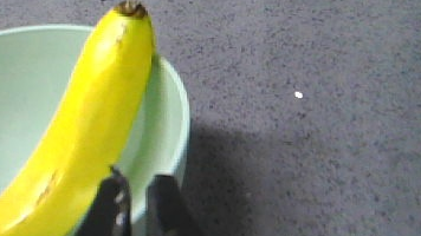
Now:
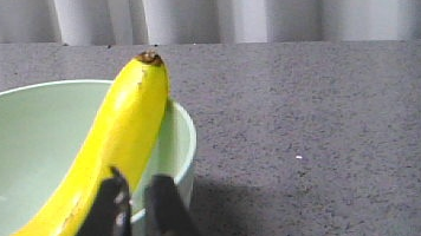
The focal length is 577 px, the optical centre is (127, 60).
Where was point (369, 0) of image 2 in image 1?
out of view
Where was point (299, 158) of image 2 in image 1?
[299, 96]
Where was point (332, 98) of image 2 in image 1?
[334, 20]
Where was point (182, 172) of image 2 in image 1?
[175, 160]
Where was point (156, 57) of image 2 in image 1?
[138, 7]
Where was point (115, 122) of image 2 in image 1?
[94, 84]
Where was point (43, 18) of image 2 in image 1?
out of view
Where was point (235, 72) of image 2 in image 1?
out of view
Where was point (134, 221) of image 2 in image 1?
on the gripper
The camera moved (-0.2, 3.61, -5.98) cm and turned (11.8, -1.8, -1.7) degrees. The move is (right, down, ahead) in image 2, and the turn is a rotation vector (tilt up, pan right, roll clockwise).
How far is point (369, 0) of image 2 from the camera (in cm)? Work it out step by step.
In image 1: out of view, so can't triangulate
Depth ≈ 65.4 cm
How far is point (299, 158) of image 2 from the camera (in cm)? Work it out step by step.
In image 1: (299, 96)
Lens distortion: small
Without the rotation = (299, 96) rotated by (-11.8, 1.8, 1.7) degrees = (323, 225)
Shift in y = 225 − 158 = 67 px
Pixels from centre = 225 − 60 = 165 px
Depth = (focal length × move down − pixels from centre × move ahead) ÷ shift = (577 × 3.61 − 165 × (-5.98)) ÷ 67 = (2082.97 − (-986.7)) ÷ 67 = 3069.67 ÷ 67 = 45.8 cm
